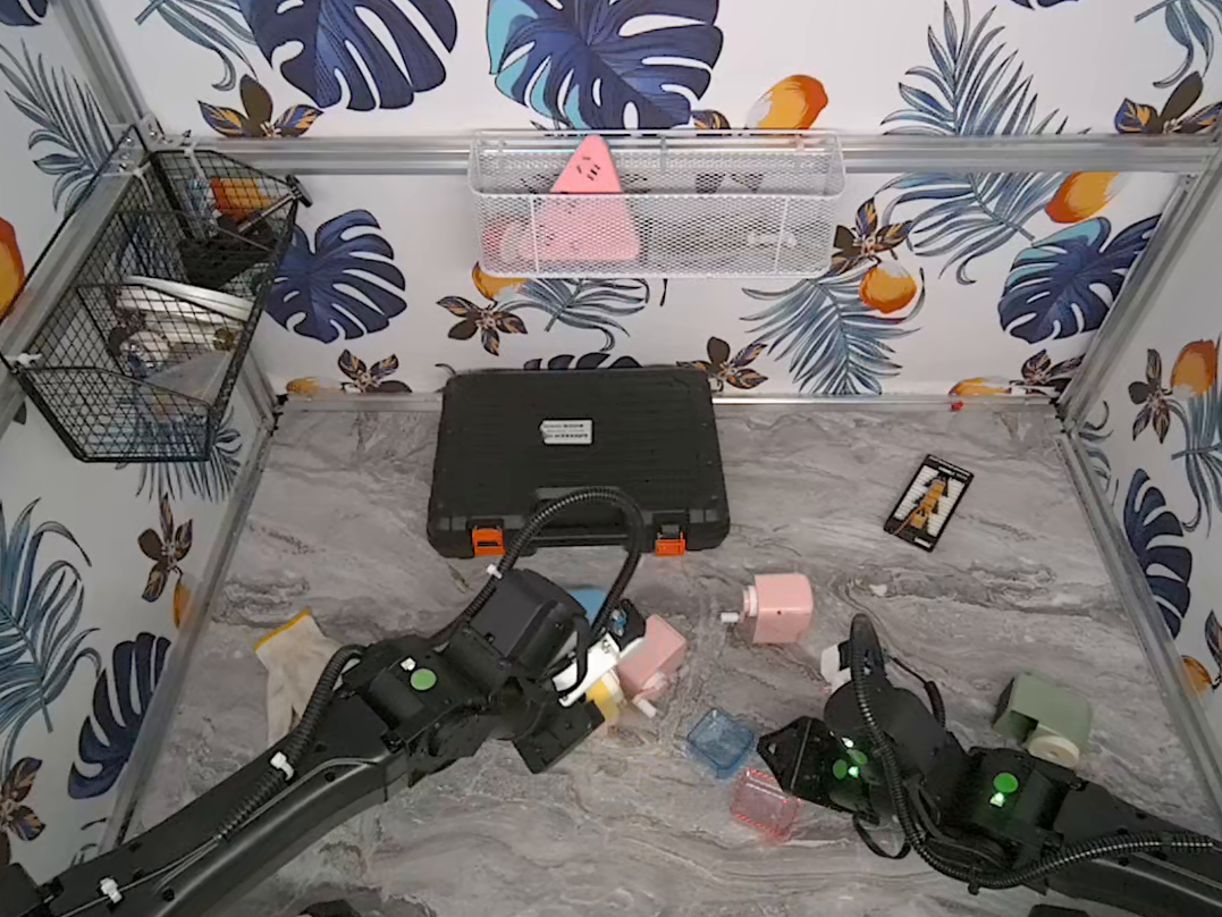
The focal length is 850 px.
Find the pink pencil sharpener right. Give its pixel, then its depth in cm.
(780, 608), 93.8 cm
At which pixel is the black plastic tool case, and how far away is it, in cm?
(633, 452), 107.8 cm
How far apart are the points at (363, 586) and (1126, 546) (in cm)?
101.0
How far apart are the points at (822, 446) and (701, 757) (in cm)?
50.1
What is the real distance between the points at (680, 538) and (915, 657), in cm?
30.6
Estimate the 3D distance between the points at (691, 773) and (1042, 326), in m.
0.791
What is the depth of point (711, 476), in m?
1.082
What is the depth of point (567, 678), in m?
0.694
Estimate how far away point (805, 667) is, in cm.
97.8
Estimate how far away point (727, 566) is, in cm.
106.7
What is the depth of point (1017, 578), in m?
1.057
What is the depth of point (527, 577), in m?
0.602
